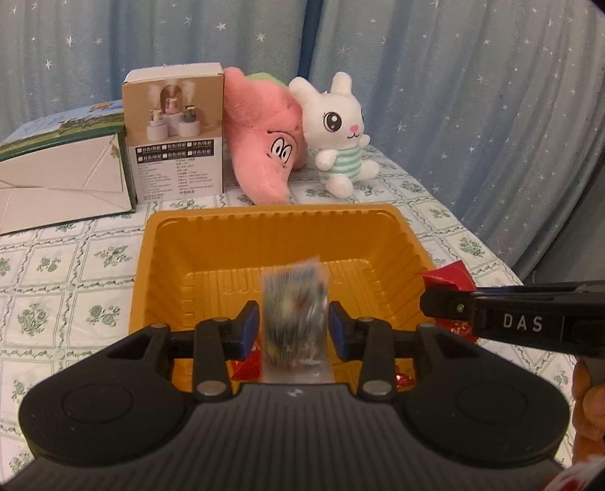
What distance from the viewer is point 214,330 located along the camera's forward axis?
9.1cm

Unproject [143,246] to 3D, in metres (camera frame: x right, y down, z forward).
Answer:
(-0.137, 0.002, 0.217)

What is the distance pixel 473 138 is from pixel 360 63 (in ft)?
1.355

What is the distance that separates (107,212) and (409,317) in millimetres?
402

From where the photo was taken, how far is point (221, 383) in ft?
0.205

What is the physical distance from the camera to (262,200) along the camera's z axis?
1.171ft

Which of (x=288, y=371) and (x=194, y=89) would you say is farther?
(x=194, y=89)

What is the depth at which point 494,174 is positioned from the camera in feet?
2.653

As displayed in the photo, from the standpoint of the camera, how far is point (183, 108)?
0.982ft

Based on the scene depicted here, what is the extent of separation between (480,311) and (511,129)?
0.924m

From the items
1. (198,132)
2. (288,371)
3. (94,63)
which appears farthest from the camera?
(94,63)

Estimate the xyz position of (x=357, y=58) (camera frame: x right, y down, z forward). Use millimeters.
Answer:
(118, -389, 486)

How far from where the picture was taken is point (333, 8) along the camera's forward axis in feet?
1.318

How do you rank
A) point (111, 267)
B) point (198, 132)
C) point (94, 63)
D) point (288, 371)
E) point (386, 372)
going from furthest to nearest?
point (94, 63)
point (198, 132)
point (111, 267)
point (288, 371)
point (386, 372)

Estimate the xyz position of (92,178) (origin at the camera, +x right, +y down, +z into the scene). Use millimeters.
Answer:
(-272, -85, 285)

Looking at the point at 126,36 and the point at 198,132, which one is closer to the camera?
the point at 198,132

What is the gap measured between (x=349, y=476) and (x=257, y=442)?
1.9 centimetres

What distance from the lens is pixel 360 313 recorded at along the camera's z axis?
283mm

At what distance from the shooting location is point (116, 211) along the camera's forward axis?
0.329 meters

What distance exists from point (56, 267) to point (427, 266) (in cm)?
42.4

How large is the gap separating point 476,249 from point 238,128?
40.9 centimetres

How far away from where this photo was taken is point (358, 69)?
1.656 feet

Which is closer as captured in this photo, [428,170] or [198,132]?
[198,132]
